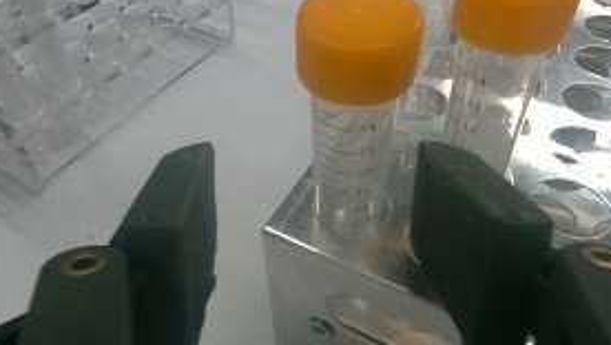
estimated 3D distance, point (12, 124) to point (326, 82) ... 0.170 metres.
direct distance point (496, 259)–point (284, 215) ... 0.056 metres.
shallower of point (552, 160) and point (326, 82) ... Point (326, 82).
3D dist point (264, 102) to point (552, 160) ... 0.164 metres.
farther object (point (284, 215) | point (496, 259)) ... Point (284, 215).
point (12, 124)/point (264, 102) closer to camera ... Point (12, 124).
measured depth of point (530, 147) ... 0.135 metres.
